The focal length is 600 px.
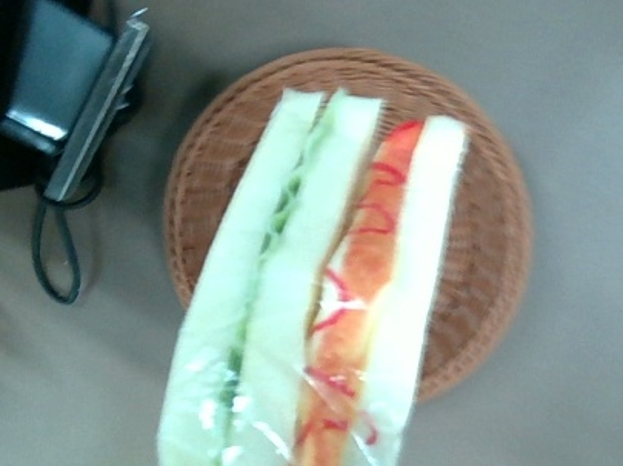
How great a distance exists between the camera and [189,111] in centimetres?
53.6

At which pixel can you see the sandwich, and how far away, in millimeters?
(314, 389), 119 millimeters

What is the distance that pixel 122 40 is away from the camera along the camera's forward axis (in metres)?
0.45

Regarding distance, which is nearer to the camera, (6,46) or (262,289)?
(262,289)

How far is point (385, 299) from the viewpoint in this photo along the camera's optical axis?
0.13 metres

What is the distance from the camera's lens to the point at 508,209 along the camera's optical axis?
0.44 meters

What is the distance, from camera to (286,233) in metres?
0.14

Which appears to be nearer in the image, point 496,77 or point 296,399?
point 296,399

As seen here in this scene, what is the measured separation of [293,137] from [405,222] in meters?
0.04

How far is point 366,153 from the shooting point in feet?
0.51

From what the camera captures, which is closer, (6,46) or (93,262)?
(6,46)

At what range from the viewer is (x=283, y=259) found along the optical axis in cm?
13.4

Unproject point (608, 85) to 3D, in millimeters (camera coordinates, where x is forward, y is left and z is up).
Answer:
(455, -230, 114)

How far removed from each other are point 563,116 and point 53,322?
52.0 centimetres

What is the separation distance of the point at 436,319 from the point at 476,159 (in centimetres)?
14.6

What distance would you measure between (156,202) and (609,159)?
0.39 metres

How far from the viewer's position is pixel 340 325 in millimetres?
126

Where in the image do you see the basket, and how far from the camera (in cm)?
(482, 205), 47.0 cm

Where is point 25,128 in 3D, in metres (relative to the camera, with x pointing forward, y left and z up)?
(0.505, 0.232, 0.084)
